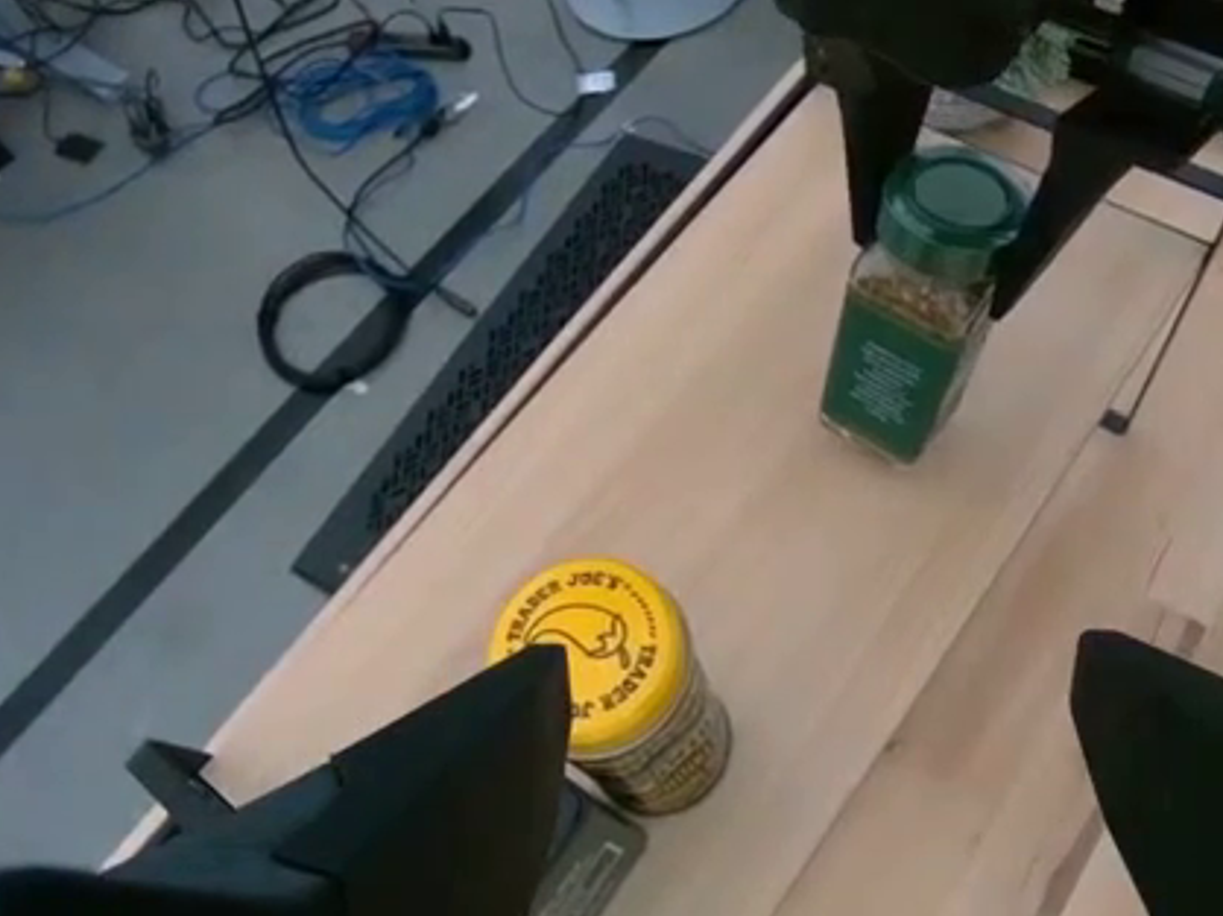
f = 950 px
Which of the green-lidded jar at pixel [914, 323] or the yellow-lidded jar at pixel [653, 736] would a wiper moving downward from the image's top border reach sooner? The green-lidded jar
Suppose the image is mirrored top-to-bottom; is the green-lidded jar at pixel [914, 323] then positioned lower in it than the yellow-lidded jar at pixel [653, 736]? Yes
Which side, right or left, should the arm veer to deliberately nudge the green-lidded jar at pixel [914, 323]? Right
Suppose a coordinate system puts the green-lidded jar at pixel [914, 323] at a lower x than the yellow-lidded jar at pixel [653, 736]. Toward which image side, left or right, does x increase? Left
